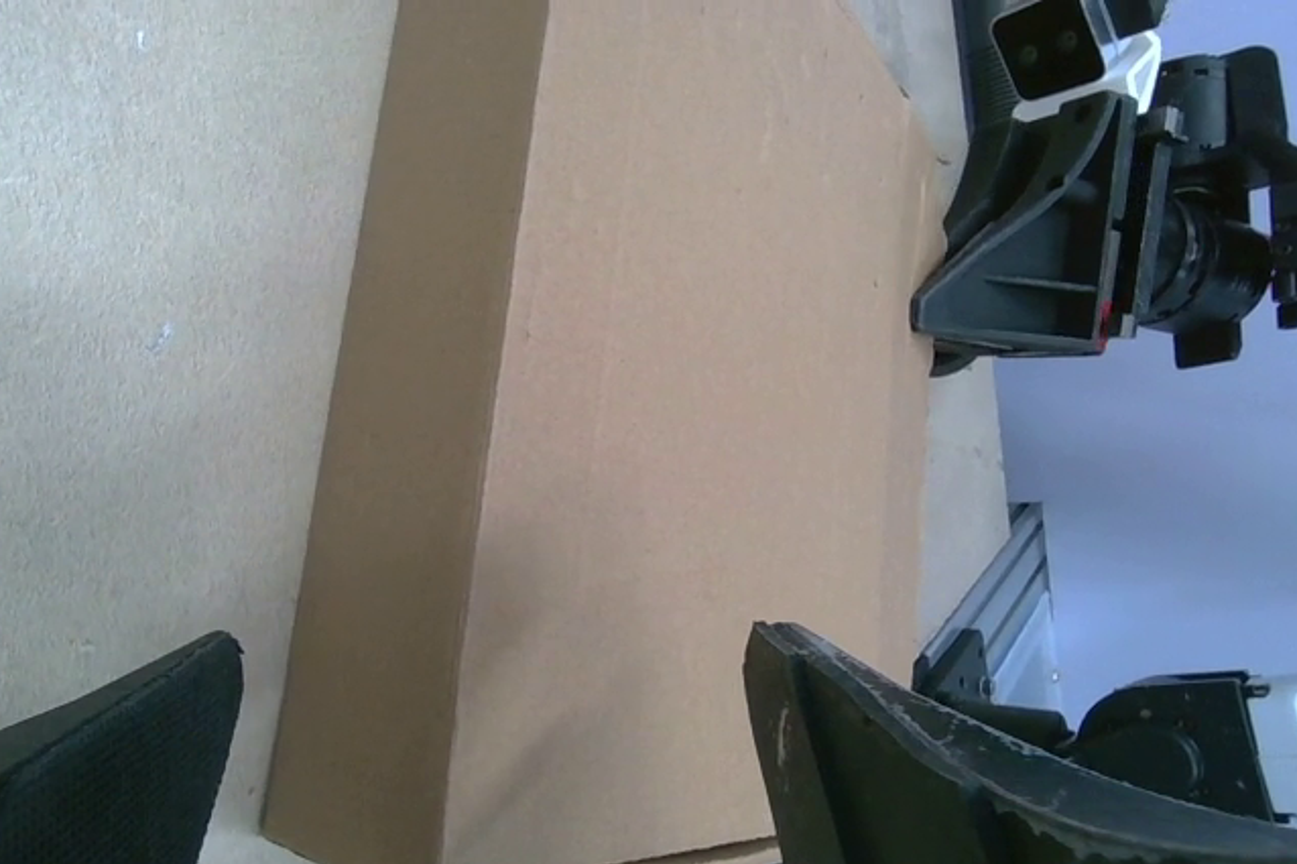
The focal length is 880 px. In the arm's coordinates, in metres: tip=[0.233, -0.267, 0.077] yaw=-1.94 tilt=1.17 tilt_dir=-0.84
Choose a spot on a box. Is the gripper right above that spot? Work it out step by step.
Box: at (619, 478)
Going straight down, the gripper lands at: (414, 631)
Error right in the picture ≈ 0.046 m
Error up in the picture ≈ 0.033 m
Picture right, in the arm's axes = (cos(yaw), sin(yaw)) = (cos(-1.94), sin(-1.94)) = (-0.361, -0.933)
Picture up, in the arm's axes = (-sin(yaw), cos(yaw)) = (0.933, -0.361)
Move = error right × picture right + error up × picture up = 0.046 × (-0.361, -0.933) + 0.033 × (0.933, -0.361) = (0.014, -0.055) m
Target = tip + move = (0.233, -0.267) + (0.014, -0.055) = (0.247, -0.322) m
Length of the move = √(0.014² + (-0.055)²) = 0.057 m
Lined up (within 0.02 m)? 0.057 ≥ 0.02, so no
